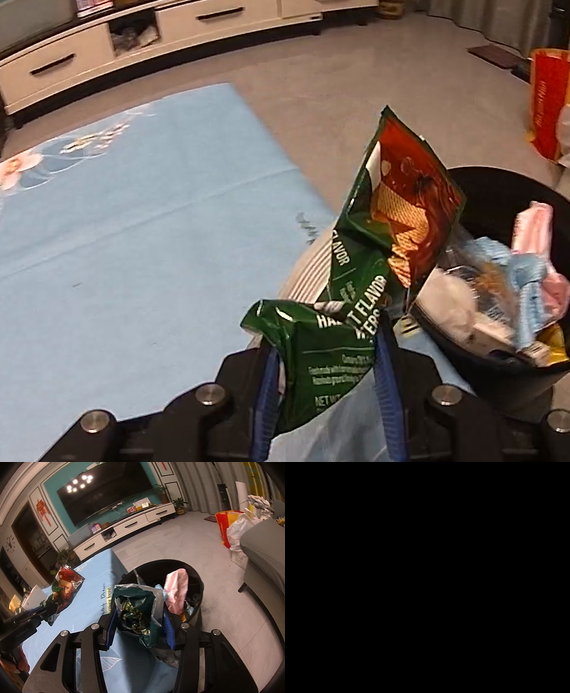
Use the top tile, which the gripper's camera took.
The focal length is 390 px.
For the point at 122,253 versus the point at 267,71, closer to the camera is the point at 122,253.
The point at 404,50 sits 169.8 centimeters from the camera.
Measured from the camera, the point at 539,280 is 24.8 centimeters away.
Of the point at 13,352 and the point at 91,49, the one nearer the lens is the point at 13,352.
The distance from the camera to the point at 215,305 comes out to 27.5 centimeters.
